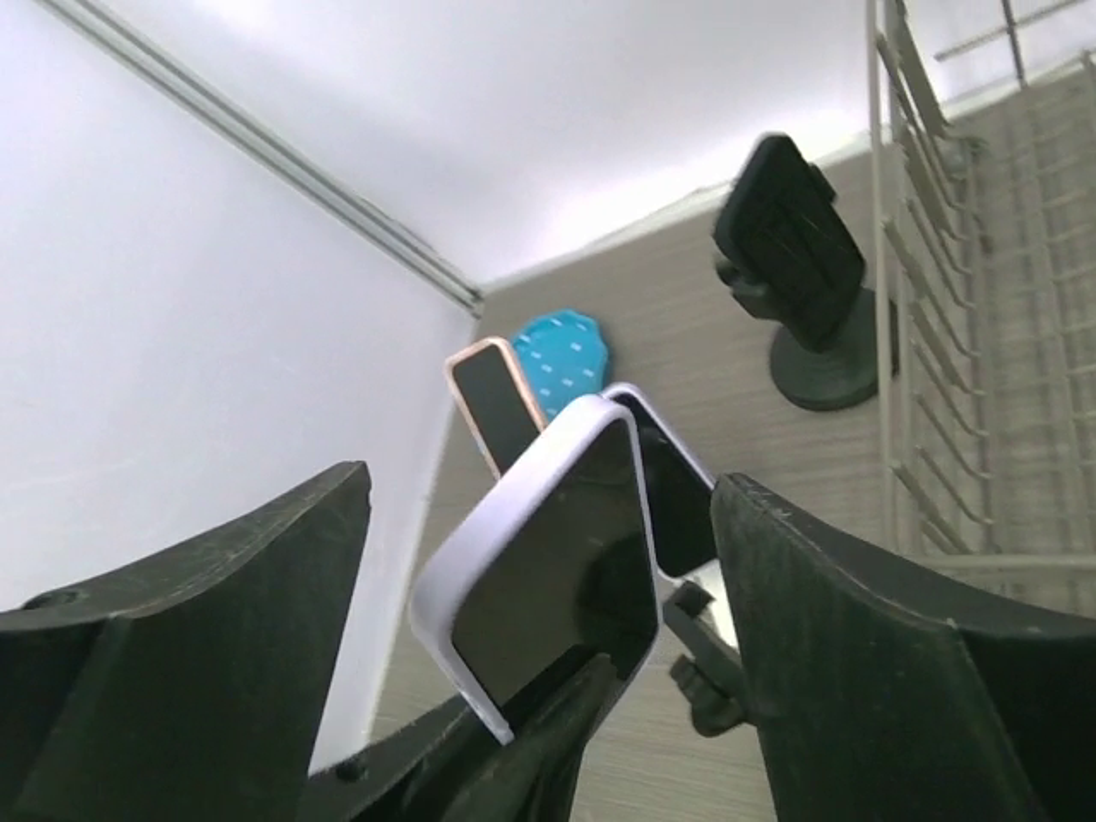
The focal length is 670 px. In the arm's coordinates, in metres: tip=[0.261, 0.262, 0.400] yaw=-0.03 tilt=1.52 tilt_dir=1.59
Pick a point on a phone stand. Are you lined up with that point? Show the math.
Phone stand: pixel (793, 266)
Where the gripper would land if lowered vertically: (537, 491)
Gap right in the picture ~ 0.015 m
Gap up in the picture ~ 0.235 m
Picture right, in the arm's axes = (cos(yaw), sin(yaw)) = (cos(-0.03), sin(-0.03)) = (1.000, -0.030)
Picture up, in the arm's axes = (-sin(yaw), cos(yaw)) = (0.030, 1.000)
Move = gap right * picture right + gap up * picture up = 0.015 * (1.000, -0.030) + 0.235 * (0.030, 1.000) = (0.022, 0.235) m
Goal = tip + move = (0.261, 0.262) + (0.022, 0.235) = (0.283, 0.497) m
Distance to move = sqrt(0.022**2 + 0.235**2) = 0.236 m
Lined up (within 0.02 m)? 0.236 >= 0.02, so no
